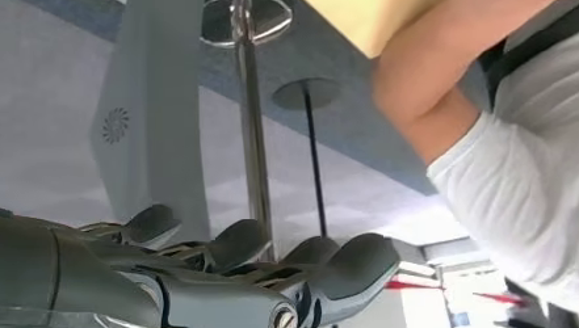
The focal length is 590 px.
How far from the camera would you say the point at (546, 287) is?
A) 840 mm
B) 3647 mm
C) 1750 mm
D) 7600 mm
A
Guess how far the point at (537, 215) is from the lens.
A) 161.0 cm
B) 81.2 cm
B
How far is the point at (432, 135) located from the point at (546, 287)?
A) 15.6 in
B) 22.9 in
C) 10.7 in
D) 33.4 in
C
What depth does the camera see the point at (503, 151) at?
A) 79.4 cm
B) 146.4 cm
A
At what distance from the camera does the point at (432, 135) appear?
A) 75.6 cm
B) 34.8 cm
A
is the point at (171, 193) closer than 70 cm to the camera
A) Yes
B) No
B
